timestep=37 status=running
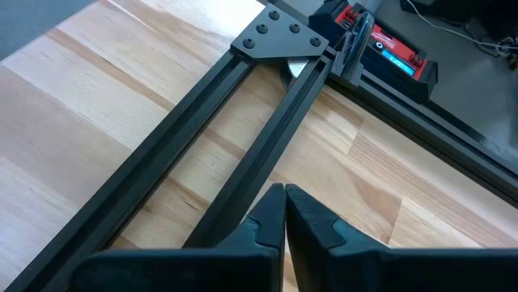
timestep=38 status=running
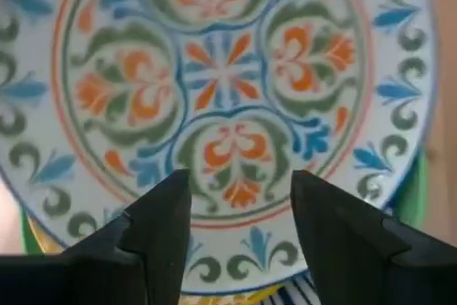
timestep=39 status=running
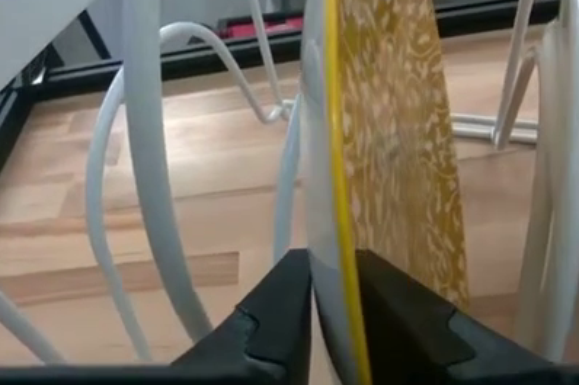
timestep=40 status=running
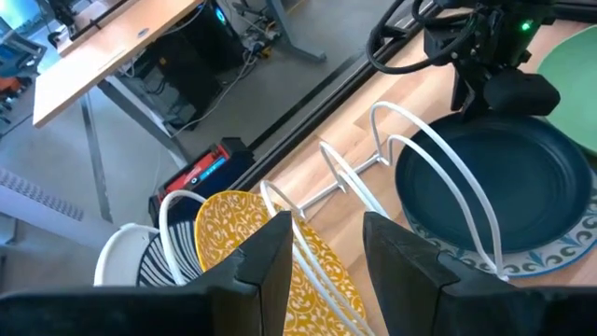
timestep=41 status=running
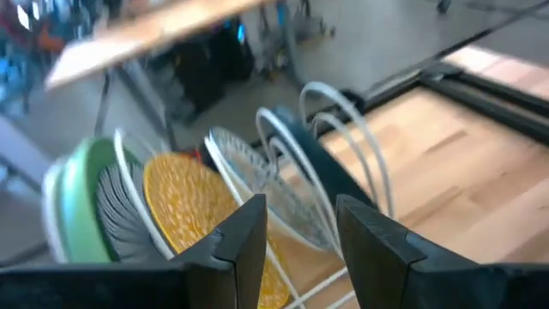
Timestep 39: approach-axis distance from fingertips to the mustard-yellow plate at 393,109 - 4.9 centimetres
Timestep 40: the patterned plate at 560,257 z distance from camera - 29.4 centimetres
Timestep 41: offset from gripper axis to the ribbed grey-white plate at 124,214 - Left 13.9 centimetres, down 7.0 centimetres
